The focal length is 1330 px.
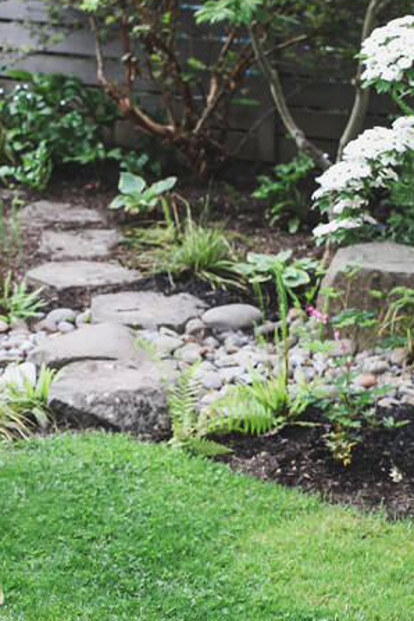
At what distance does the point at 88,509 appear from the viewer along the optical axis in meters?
5.03

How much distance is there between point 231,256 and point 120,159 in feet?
6.27

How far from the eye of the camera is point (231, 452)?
5.65 meters

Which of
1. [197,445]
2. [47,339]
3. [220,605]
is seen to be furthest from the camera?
[47,339]

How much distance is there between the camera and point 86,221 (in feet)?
28.1

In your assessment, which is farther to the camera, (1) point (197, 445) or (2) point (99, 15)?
(2) point (99, 15)

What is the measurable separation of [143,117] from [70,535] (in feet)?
14.9

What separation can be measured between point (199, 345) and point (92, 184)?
9.49 ft

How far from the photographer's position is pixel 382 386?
5.65 meters

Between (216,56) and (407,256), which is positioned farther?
(216,56)

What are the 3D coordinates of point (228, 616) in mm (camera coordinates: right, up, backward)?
(71, -1015, -4368)

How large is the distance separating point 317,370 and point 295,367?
0.36 ft

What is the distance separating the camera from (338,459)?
550 centimetres

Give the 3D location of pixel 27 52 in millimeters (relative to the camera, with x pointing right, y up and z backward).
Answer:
(-1321, 1892, -9805)

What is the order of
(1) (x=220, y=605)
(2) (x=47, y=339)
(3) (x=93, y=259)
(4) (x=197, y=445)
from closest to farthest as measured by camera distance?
(1) (x=220, y=605) → (4) (x=197, y=445) → (2) (x=47, y=339) → (3) (x=93, y=259)

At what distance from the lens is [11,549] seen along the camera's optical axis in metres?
4.77

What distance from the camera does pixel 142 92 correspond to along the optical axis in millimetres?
9595

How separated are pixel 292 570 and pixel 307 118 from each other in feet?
15.9

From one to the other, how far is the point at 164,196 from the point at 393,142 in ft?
12.7

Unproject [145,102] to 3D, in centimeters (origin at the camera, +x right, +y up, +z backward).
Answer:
(-45, 149, -959)

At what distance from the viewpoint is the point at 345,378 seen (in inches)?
224

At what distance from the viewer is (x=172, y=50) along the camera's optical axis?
872 cm

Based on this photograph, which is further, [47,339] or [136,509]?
[47,339]
